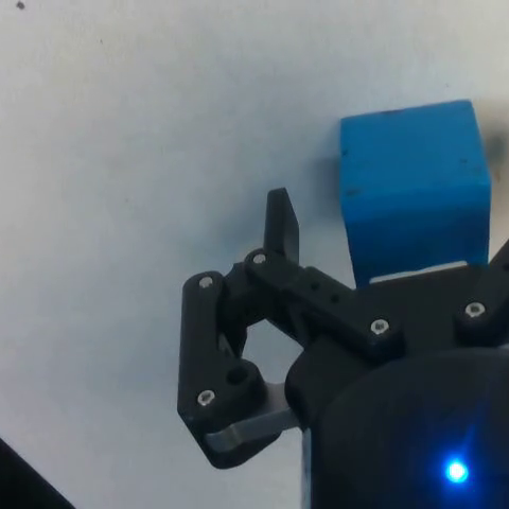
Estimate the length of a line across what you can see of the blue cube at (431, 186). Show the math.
Actual span ≈ 4.9 cm
Edge pixels: (342, 204), (489, 176)
Apparent span = sqrt((489 - 342)^2 + (204 - 176)^2) = 150 px
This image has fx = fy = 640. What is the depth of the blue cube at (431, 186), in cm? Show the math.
Distance = focal length * actual span / apparent span = 640 * 4.9 / 150 = 20.9 cm
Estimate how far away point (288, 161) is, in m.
0.27
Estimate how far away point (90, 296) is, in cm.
32.6
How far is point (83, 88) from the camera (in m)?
0.24
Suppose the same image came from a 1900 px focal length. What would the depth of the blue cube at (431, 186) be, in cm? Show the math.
Distance = focal length * actual span / apparent span = 1900 * 4.9 / 150 = 62.1 cm
